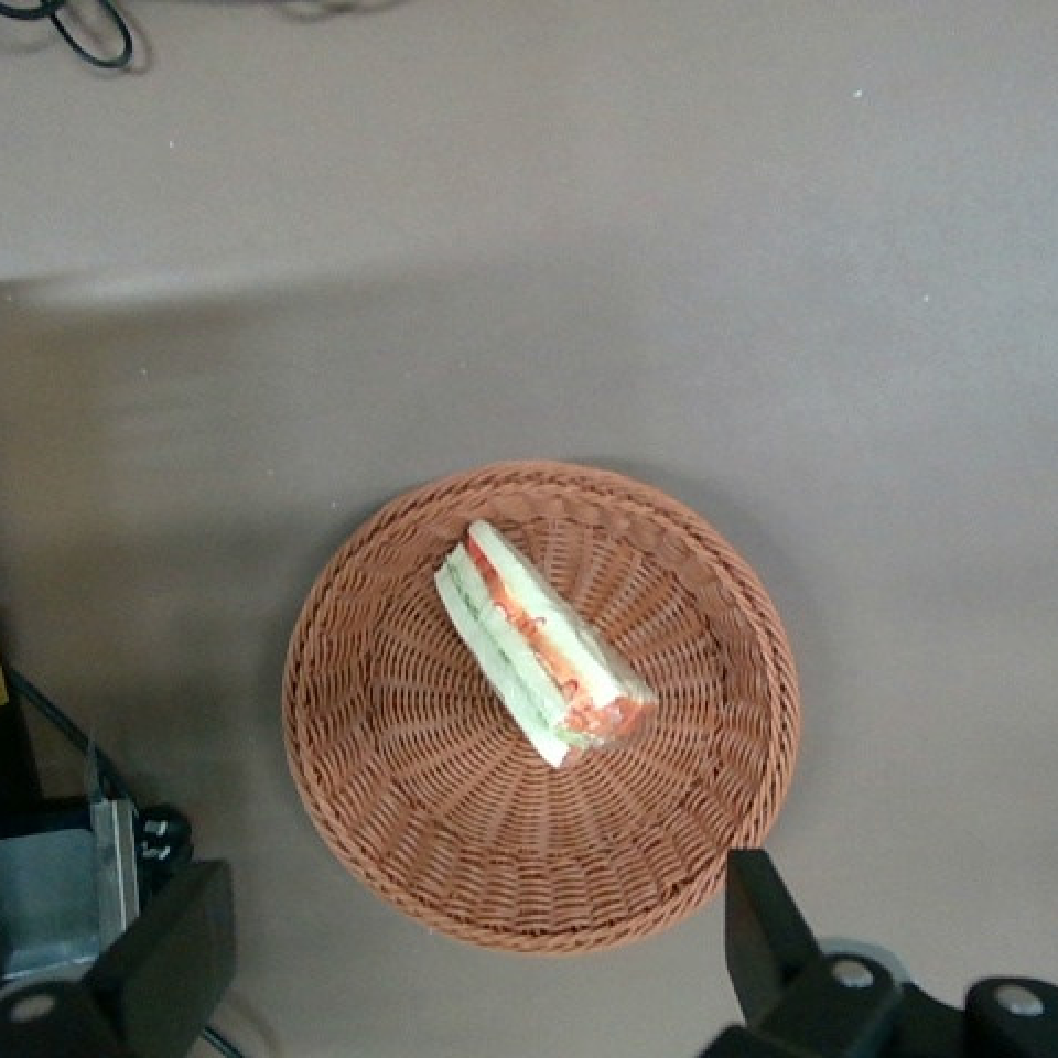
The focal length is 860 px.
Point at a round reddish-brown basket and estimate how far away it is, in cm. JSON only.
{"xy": [364, 796], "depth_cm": 51.2}
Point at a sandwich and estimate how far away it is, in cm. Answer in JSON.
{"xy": [538, 642], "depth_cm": 42.9}
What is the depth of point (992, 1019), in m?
0.096
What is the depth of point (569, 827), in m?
0.534
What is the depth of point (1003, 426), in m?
0.506
